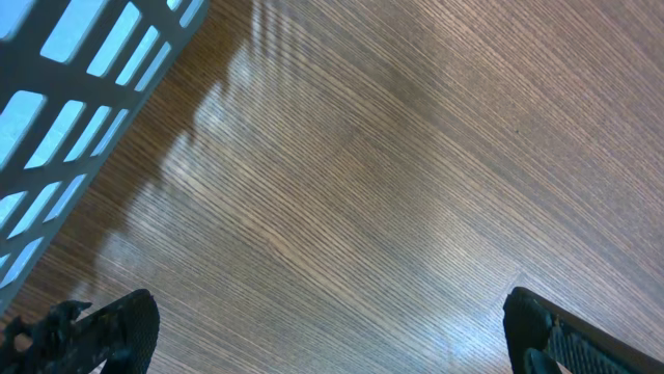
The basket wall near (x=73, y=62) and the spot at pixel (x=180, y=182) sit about 12.2 cm from each other.
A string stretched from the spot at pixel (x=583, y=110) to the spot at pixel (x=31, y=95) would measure 31.1 cm.
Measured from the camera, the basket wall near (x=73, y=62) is 9.6 cm away.
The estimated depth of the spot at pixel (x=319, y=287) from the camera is 23.0 cm.
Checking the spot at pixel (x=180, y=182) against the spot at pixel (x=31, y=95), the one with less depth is the spot at pixel (x=31, y=95).
